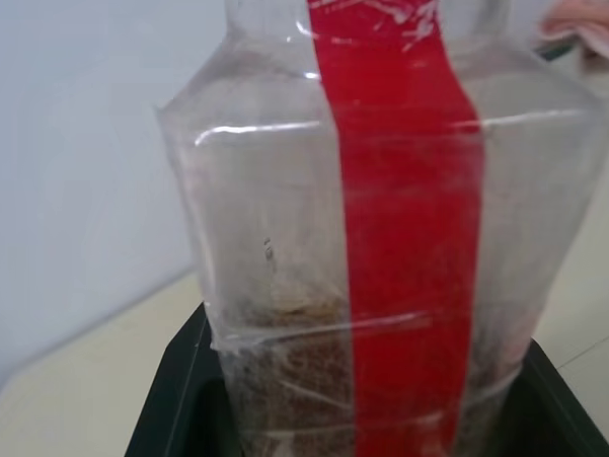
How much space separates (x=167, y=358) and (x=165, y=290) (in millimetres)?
478

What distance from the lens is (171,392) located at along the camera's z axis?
6.3cm

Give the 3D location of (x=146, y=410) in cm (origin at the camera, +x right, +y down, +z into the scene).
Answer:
(-2.5, 2.9, 6.2)

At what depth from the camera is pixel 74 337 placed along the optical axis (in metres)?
0.501

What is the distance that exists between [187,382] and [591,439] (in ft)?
0.205

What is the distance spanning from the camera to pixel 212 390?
0.202 ft

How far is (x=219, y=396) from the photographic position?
0.203 feet

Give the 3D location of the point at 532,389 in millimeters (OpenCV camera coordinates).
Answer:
(38, 27, 65)

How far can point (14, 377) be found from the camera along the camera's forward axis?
0.494 m

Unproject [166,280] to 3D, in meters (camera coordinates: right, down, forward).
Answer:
(-0.177, 0.067, 0.512)

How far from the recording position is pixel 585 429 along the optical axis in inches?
2.39

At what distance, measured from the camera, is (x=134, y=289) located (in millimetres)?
502

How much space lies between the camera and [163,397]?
63 millimetres

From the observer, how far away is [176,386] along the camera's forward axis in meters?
0.063
